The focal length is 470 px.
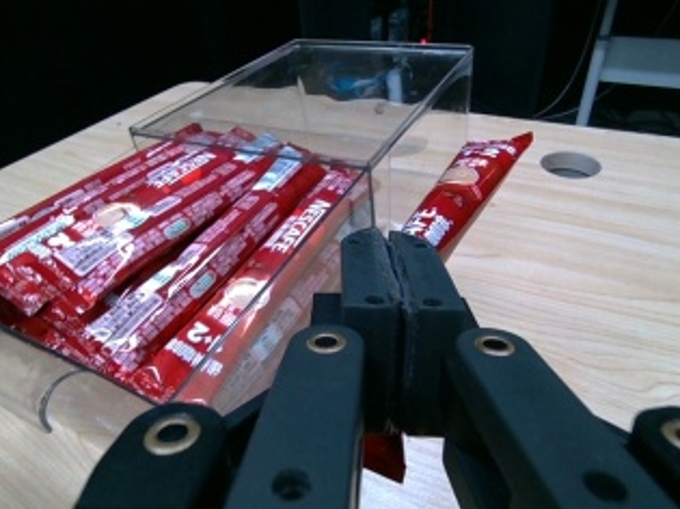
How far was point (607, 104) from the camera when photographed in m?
1.866

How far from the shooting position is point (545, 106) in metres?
1.773

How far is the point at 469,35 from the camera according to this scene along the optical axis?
1.537 meters

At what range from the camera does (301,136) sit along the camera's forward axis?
0.255 m

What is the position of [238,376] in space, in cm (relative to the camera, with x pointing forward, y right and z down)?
(16.9, -3.7, 4.4)

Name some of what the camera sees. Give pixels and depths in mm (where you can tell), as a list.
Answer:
- box (406, 93): 373 mm
- sachet (465, 184)

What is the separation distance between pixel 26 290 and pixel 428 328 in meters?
0.164

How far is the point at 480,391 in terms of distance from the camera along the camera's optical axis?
6.3 cm

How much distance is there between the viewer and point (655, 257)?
0.308 m

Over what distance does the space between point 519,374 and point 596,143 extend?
450 mm

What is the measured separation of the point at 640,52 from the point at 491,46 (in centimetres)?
52.3

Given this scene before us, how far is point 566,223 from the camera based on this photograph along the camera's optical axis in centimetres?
34.6

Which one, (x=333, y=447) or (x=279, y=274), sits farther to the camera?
(x=279, y=274)

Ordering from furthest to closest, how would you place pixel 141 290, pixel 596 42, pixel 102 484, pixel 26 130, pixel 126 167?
pixel 596 42, pixel 26 130, pixel 126 167, pixel 141 290, pixel 102 484

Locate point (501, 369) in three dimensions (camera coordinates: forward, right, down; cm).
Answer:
(6.6, 2.3, 1.6)

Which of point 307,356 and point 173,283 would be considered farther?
point 173,283

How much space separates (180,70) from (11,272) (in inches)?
49.87

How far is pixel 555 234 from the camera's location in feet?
1.110
